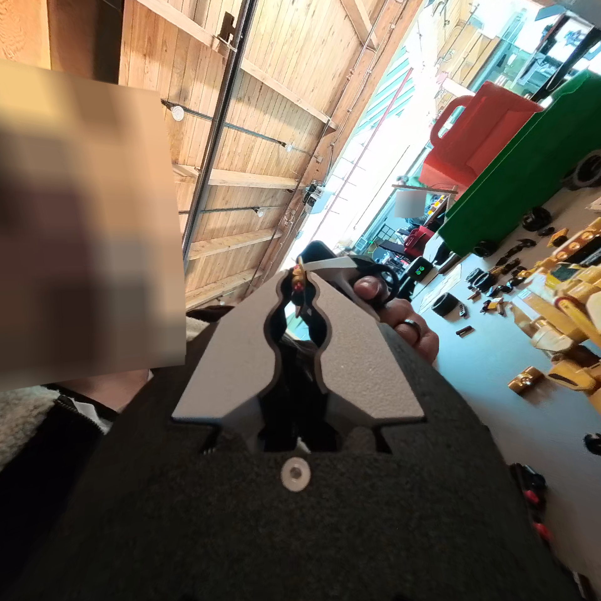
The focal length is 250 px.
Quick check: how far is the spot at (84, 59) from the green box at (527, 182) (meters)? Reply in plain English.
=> approx 2.00 m
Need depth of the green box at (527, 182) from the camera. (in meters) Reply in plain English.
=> That's 0.43 m.
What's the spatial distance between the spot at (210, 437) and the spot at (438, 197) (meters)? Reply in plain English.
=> It comes to 4.11 m.
